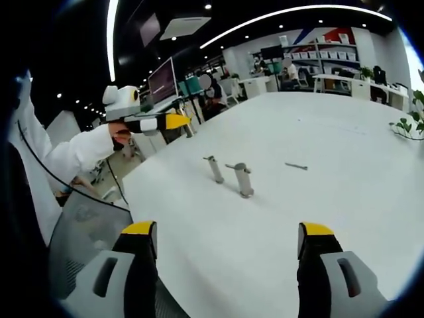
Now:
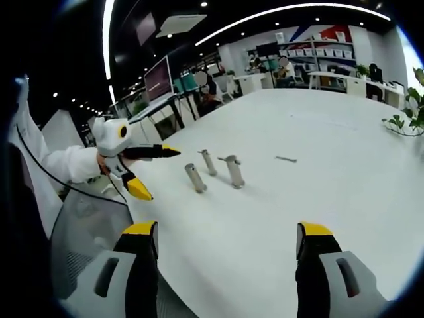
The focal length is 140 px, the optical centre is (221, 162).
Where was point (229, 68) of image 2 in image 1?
[233, 71]
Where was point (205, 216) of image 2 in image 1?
[212, 226]
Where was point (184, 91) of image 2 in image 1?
[189, 94]
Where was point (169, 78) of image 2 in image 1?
[174, 81]
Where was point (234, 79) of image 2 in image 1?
[238, 83]
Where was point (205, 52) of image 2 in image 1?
[210, 55]
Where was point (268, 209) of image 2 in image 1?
[279, 219]
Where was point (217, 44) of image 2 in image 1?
[221, 47]
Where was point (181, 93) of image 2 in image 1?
[185, 96]
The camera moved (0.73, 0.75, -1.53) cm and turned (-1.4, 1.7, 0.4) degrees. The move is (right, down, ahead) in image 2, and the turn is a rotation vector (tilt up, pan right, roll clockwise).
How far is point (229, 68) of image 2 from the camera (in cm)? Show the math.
In image 1: (233, 71)
Lens distortion: too large to triangulate
Depth by eye ≈ 492.1 cm
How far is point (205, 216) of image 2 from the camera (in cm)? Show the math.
In image 1: (212, 226)
Lens distortion: too large to triangulate
Depth by eye ≈ 23.4 cm
